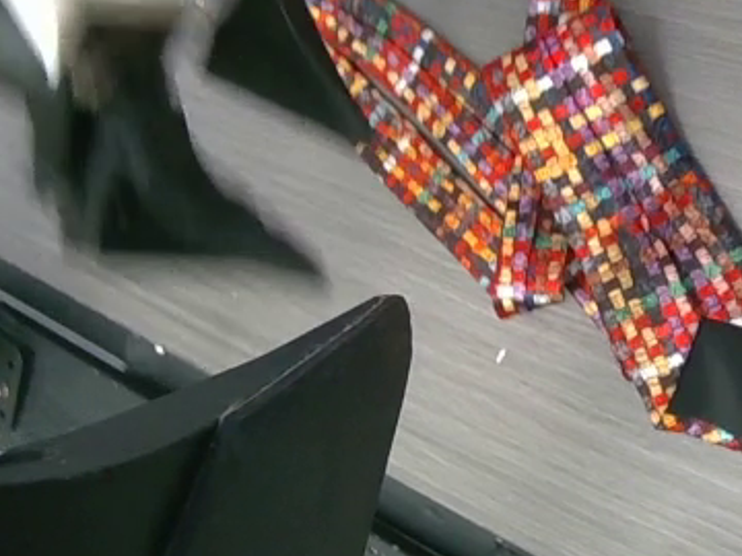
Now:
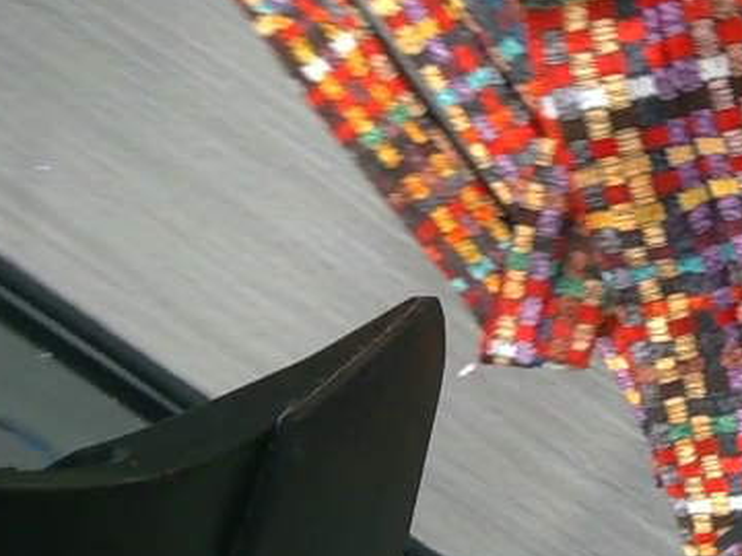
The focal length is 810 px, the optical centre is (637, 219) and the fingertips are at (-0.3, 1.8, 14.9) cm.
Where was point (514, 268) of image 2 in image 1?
[507, 237]
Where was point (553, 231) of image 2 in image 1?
[528, 209]
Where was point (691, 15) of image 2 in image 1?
[562, 39]
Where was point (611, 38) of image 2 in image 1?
[524, 62]
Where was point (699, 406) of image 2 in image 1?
[631, 293]
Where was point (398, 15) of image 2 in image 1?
[431, 117]
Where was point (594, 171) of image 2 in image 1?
[531, 141]
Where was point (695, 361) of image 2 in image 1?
[622, 262]
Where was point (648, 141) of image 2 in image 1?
[556, 115]
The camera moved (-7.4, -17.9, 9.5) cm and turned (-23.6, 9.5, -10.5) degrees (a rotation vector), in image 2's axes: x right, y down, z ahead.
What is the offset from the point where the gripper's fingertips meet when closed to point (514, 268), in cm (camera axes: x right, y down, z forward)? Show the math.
In image 1: (507, 237)
Lens distortion: small
Corrected for the turn = (507, 237) rotated by (23.6, -9.5, 10.5) degrees = (377, -162)
Shift in y = -162 − 268 = -430 px
Pixels from centre = -162 − 219 = -381 px
Depth = (focal length × move down − pixels from centre × move ahead) ÷ shift = (810 × (-17.9) − (-381) × 9.5) ÷ (-430) = (-14499 − (-3619.5)) ÷ (-430) = -10879.5 ÷ (-430) = 25.3 cm
Right of the camera = (x − centre x) × depth ÷ focal length = (514 − 637) × 25.3 ÷ 810 = -3.8 cm
Down from the camera = (y − centre y) × depth ÷ focal length = (268 − 219) × 25.3 ÷ 810 = 1.5 cm
Offset = (right, down, depth) − fingertips = (-3.8, 1.5, 25.3) − (-0.3, 1.8, 14.9) = (-3.5, -0.3, 10.4) cm
Between the fingers? no
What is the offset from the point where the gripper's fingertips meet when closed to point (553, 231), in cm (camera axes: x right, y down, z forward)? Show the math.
In image 1: (528, 209)
Lens distortion: small
Corrected for the turn = (528, 209) rotated by (23.6, -9.5, 10.5) degrees = (404, -191)
Shift in y = -191 − 231 = -422 px
Pixels from centre = -191 − 219 = -410 px
Depth = (focal length × move down − pixels from centre × move ahead) ÷ shift = (810 × (-17.9) − (-410) × 9.5) ÷ (-422) = (-14499 − (-3895)) ÷ (-422) = -10604 ÷ (-422) = 25.1 cm
Right of the camera = (x − centre x) × depth ÷ focal length = (553 − 637) × 25.1 ÷ 810 = -2.6 cm
Down from the camera = (y − centre y) × depth ÷ focal length = (231 − 219) × 25.1 ÷ 810 = 0.4 cm
Offset = (right, down, depth) − fingertips = (-2.6, 0.4, 25.1) − (-0.3, 1.8, 14.9) = (-2.3, -1.4, 10.2) cm
Between the fingers? no
